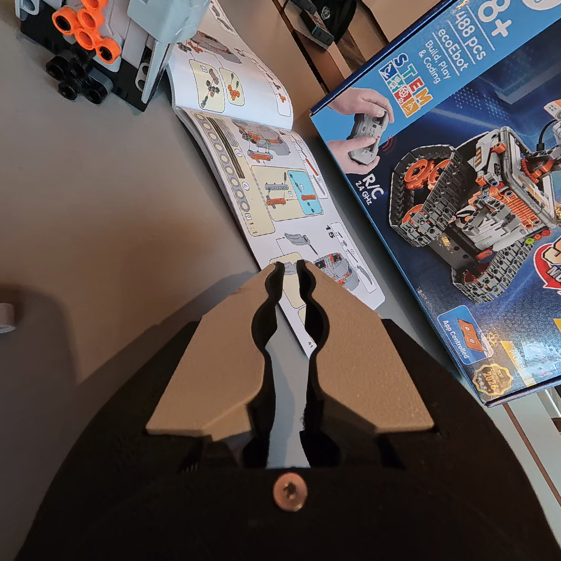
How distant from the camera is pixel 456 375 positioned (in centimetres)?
29.5

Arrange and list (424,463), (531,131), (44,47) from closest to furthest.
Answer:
1. (424,463)
2. (44,47)
3. (531,131)

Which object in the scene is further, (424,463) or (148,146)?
(148,146)

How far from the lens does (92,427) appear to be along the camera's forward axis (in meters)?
0.066

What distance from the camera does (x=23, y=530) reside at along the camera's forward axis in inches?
3.27

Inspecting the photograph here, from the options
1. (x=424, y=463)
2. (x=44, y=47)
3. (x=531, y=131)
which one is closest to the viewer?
(x=424, y=463)

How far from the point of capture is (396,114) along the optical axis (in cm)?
25.0

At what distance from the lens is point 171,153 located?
179mm

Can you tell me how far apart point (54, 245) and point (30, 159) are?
4.0cm

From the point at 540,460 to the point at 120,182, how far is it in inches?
21.64

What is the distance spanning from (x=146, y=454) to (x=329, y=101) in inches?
11.62

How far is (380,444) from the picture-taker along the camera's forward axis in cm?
6.0

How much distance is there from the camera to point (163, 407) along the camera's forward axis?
69mm

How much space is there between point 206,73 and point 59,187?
13.5cm

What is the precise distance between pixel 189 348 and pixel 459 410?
72 millimetres

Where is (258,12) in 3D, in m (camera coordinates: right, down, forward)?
(-0.024, -0.318, 0.360)

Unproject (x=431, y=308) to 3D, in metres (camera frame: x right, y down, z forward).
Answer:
(0.140, 0.027, 0.259)

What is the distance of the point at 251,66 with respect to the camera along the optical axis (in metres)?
0.255

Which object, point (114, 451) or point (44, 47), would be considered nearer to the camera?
point (114, 451)

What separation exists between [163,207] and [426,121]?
8.86 inches

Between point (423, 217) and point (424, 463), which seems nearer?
point (424, 463)

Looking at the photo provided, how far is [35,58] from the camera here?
0.150 m

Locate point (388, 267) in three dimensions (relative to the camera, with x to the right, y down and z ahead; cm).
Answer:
(11.5, -1.2, 29.9)
